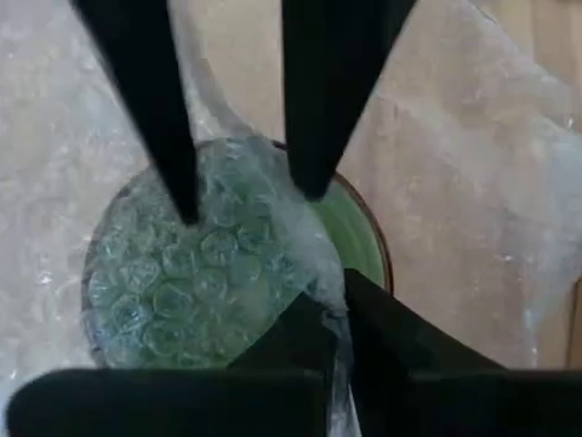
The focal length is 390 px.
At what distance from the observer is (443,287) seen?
0.792ft

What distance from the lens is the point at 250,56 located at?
0.812ft

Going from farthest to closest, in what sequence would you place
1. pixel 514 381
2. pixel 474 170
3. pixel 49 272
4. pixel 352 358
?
pixel 474 170 > pixel 49 272 > pixel 352 358 > pixel 514 381

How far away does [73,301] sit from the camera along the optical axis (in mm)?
192

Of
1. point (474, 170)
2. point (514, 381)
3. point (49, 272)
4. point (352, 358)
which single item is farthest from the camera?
point (474, 170)

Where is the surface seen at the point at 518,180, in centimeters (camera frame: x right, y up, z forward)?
(16.4, 2.8, 27.9)

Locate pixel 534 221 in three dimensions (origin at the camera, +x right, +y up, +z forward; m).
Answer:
(0.172, -0.002, 0.272)

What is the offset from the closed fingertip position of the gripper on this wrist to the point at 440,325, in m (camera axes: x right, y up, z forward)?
(0.076, -0.045, 0.125)

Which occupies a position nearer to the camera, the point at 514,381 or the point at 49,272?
the point at 514,381

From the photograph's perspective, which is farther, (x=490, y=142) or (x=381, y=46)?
(x=490, y=142)

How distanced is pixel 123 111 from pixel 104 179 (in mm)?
41

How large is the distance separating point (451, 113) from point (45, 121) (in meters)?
0.255

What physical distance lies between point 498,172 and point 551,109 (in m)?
0.086

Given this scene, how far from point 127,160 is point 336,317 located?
0.175 meters

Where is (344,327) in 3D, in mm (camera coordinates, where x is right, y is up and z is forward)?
(12, -25, 89)

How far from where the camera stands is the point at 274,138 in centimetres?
23.9

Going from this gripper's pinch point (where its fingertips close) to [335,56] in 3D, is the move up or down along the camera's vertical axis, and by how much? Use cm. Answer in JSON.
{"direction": "up", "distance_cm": 6.0}

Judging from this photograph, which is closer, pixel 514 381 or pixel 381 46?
pixel 514 381

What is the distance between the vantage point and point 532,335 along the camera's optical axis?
0.246m

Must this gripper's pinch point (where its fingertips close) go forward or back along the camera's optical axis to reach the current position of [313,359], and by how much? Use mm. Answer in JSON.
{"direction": "back", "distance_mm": 50}

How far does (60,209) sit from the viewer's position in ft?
0.661

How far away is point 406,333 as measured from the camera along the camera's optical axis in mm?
67

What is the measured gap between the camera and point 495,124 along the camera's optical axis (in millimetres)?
287

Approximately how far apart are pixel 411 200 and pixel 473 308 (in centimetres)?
7.8

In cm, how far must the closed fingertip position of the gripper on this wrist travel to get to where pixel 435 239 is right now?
16.1

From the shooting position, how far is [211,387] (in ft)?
0.113

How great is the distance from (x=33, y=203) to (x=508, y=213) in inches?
11.32
